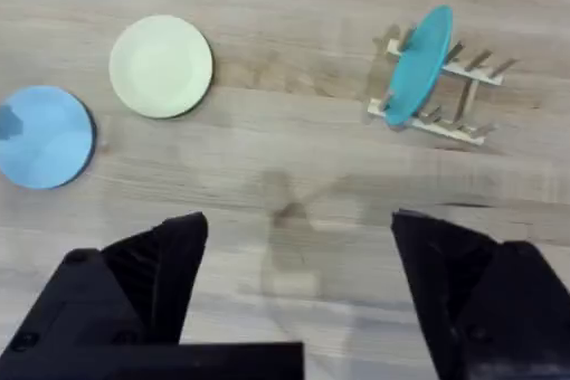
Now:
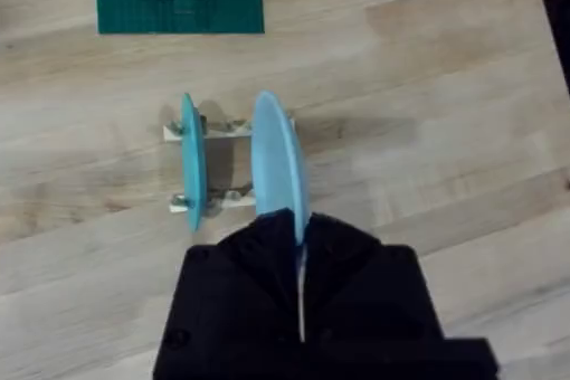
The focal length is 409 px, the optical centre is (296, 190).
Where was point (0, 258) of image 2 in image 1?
[223, 97]
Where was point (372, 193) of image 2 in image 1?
[546, 170]
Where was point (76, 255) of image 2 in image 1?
[278, 118]
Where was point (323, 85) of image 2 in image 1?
[539, 56]
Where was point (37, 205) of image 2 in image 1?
[265, 66]
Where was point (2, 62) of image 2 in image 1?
out of view
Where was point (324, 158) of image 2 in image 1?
[514, 120]
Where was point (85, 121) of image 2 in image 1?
[327, 14]
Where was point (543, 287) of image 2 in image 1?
out of view
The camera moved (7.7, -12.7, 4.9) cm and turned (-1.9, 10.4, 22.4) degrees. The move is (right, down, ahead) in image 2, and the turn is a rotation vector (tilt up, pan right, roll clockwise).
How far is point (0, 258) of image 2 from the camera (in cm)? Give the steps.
Match in image 1: (223, 97)
Lens distortion: small
With the camera's turn undone = (223, 97) rotated by (1.9, -10.4, -22.4) degrees = (108, 129)
Disparity in y = 129 - 258 = -129 px
Pixels from centre = 129 - 190 = -61 px
Depth = (focal length * move down - pixels from centre * move ahead) / disparity = (409 * (-12.7) - (-61) * 4.9) / (-129) = (-5194.3 - (-298.9)) / (-129) = -4895.4 / (-129) = 37.9 cm
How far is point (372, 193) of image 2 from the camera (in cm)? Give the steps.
Match in image 1: (546, 170)
Lens distortion: small
With the camera's turn undone = (546, 170) rotated by (1.9, -10.4, -22.4) degrees = (430, 86)
Disparity in y = 86 - 193 = -107 px
Pixels from centre = 86 - 190 = -104 px
Depth = (focal length * move down - pixels from centre * move ahead) / disparity = (409 * (-12.7) - (-104) * 4.9) / (-107) = (-5194.3 - (-509.6)) / (-107) = -4684.7 / (-107) = 43.8 cm
